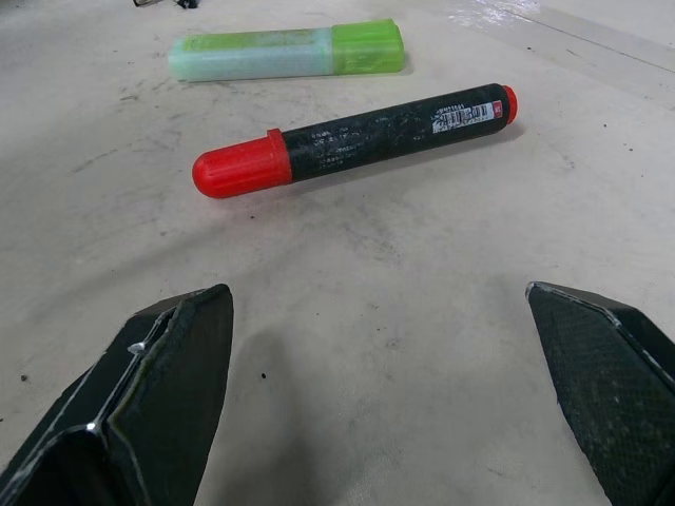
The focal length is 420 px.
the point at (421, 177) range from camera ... 14.9 centimeters
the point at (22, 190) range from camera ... 14.6 centimeters
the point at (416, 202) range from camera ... 14.1 centimeters
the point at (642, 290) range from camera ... 11.7 centimeters
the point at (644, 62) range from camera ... 20.5 centimeters
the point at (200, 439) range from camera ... 7.3 centimeters
